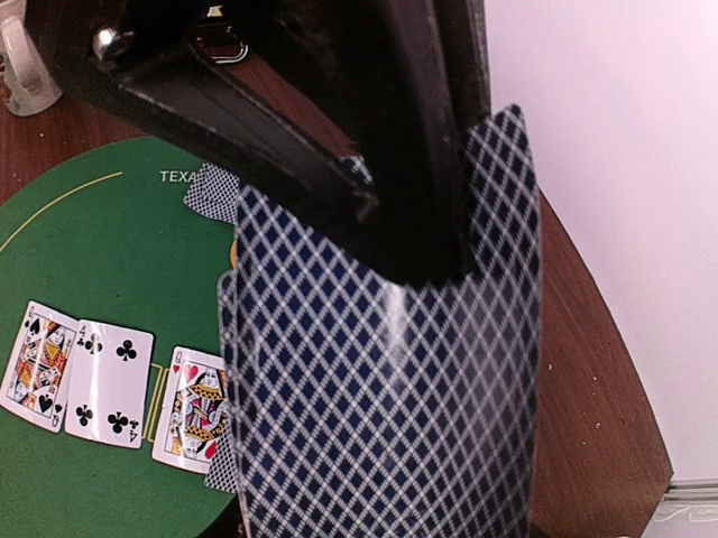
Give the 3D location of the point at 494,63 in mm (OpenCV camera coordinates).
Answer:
(182, -284, 462)

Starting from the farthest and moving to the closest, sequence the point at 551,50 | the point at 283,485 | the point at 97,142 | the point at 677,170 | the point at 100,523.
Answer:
the point at 551,50
the point at 677,170
the point at 97,142
the point at 100,523
the point at 283,485

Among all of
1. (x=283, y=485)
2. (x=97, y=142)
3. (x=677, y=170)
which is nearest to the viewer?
(x=283, y=485)

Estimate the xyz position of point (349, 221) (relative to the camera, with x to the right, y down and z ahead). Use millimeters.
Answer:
(-2, -7, 62)

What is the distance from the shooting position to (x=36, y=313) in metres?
0.212

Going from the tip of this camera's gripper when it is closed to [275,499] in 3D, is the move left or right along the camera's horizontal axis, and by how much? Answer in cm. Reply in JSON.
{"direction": "left", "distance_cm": 1.7}

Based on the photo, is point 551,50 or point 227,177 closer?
point 227,177

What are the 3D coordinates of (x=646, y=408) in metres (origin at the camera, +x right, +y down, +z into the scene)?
(0.408, 0.207, 0.418)

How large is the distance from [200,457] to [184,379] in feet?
0.187

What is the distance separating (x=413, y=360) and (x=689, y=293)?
1.603 feet

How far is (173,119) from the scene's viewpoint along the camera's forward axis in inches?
2.03

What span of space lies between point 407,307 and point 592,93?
46.4cm

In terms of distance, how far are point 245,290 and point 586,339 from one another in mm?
465

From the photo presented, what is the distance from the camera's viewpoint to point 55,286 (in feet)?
0.743

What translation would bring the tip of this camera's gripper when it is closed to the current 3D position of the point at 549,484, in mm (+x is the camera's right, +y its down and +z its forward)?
(191, 175, 228)

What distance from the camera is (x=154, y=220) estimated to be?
0.906 ft

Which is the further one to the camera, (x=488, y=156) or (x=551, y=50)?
(x=551, y=50)

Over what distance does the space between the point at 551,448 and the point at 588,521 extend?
0.124 metres

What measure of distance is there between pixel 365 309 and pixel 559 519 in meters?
0.420

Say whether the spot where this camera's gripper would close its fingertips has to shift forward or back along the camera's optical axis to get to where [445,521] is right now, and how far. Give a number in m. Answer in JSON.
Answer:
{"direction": "back", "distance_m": 0.034}

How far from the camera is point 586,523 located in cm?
31.8

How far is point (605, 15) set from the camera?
313mm

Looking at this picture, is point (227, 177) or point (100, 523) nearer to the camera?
point (100, 523)

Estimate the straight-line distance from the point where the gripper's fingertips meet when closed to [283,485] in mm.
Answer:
43

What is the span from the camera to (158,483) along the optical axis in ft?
0.687

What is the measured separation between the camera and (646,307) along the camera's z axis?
16.00 inches

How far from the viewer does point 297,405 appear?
0.058 meters
